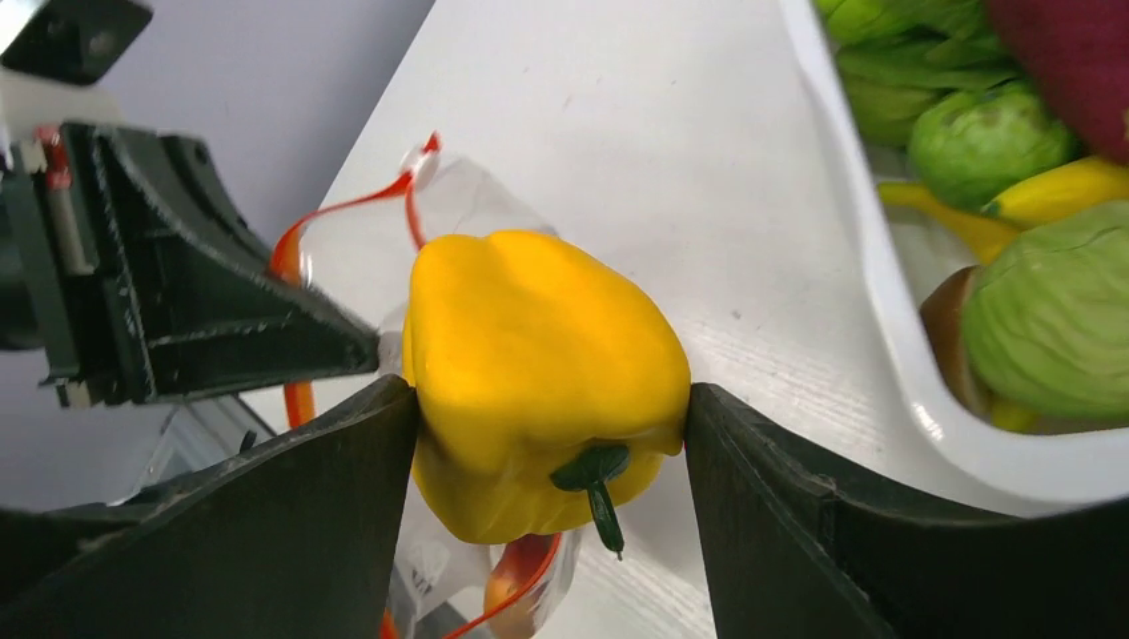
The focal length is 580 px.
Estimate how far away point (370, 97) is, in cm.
72.1
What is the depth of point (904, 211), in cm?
37.8
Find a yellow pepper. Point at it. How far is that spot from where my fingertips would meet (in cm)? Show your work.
Where the fingertips would meet: pixel (550, 387), depth ≈ 14.9 cm
Yellow pepper: pixel (546, 366), depth ≈ 12.5 cm
Ahead = object depth − fingertip depth = 12.5 − 14.9 = -2.4 cm
Right of the fingertips ≈ 0.0 cm
Down from the fingertips ≈ -0.7 cm
Total distance = √(ahead² + right² + down²) = √((-2.4)² + 0.0² + (-0.7)²) = 2.5 cm
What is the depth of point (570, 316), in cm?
13.8
